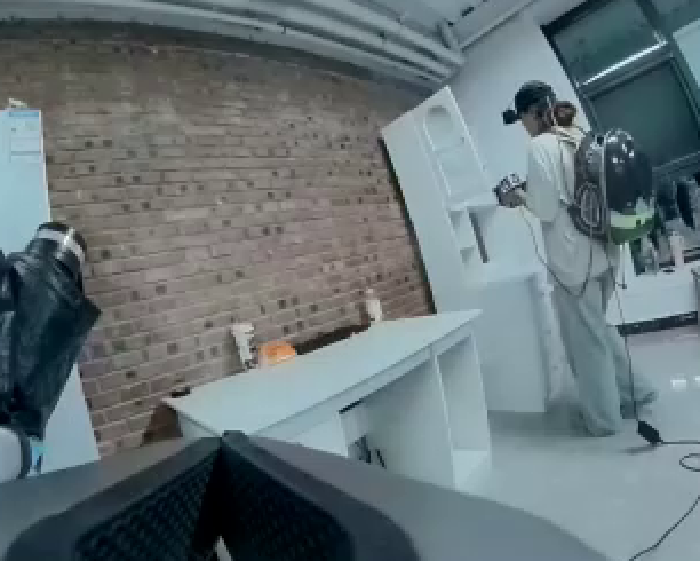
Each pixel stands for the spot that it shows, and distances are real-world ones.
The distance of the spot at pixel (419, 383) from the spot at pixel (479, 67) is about 9.3 feet.
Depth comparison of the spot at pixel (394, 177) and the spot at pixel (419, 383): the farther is the spot at pixel (394, 177).
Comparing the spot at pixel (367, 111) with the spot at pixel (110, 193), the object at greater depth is the spot at pixel (367, 111).
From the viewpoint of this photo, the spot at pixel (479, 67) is 9.4 feet away.
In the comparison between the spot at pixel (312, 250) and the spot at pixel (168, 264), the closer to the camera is the spot at pixel (168, 264).
